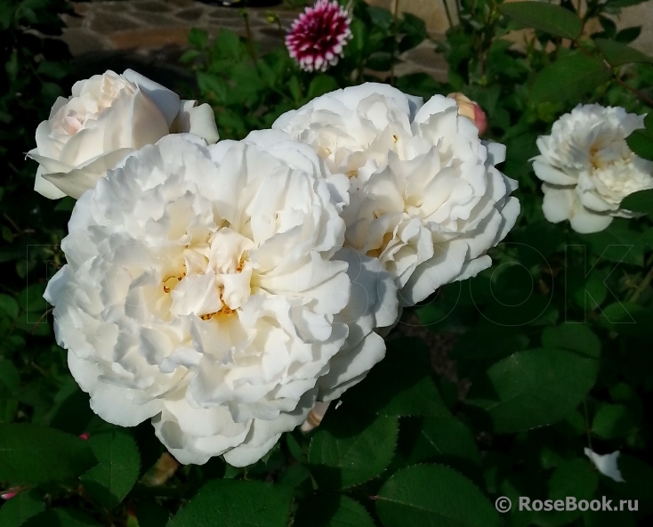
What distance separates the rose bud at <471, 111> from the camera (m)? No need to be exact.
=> 0.36 meters
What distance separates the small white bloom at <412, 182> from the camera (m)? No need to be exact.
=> 0.29 meters
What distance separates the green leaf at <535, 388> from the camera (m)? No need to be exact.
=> 0.35 meters
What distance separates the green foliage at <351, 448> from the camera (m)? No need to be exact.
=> 0.31 meters
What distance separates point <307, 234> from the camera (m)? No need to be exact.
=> 0.25 meters
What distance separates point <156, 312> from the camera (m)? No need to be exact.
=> 0.26 meters
